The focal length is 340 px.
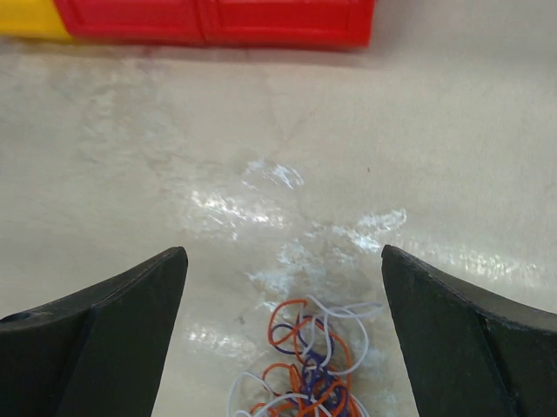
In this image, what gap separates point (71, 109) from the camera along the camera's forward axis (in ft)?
0.980

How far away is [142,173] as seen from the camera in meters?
0.274

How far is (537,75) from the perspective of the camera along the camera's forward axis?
227 mm

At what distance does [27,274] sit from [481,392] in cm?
32.9

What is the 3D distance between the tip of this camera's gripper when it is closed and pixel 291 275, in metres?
0.092

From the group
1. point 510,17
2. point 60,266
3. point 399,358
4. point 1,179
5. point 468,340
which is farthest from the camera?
point 1,179

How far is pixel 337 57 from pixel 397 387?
23.4cm

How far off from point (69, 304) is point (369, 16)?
223 mm

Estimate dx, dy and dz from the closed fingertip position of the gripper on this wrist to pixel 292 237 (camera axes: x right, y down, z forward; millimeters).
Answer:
(7, -1, 92)

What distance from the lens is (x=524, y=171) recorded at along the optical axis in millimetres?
219

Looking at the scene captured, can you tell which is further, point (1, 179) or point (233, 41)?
point (1, 179)

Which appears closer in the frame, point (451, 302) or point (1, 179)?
point (451, 302)

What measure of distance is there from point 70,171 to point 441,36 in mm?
313

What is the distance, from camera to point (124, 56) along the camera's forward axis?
297mm

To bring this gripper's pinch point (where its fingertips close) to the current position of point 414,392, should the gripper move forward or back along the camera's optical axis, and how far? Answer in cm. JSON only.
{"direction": "back", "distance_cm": 3.6}

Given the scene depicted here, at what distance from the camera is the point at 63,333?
68 millimetres

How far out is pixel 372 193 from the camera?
23.6 cm

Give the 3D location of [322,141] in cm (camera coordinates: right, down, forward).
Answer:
(2.7, -5.3, 24.9)

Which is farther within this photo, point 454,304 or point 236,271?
point 236,271

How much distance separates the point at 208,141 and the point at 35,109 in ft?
0.577

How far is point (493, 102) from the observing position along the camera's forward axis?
9.04 inches

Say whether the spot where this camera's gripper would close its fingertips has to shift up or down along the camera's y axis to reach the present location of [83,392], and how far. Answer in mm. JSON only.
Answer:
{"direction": "down", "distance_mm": 22}

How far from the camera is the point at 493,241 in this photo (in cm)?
21.6

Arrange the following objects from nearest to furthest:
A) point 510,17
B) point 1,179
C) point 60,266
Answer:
point 510,17 < point 60,266 < point 1,179

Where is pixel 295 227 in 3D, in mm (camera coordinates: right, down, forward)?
(7, 9, 242)

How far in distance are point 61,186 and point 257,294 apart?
0.194m

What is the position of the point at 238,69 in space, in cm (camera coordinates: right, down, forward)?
(-3.8, -11.5, 27.2)
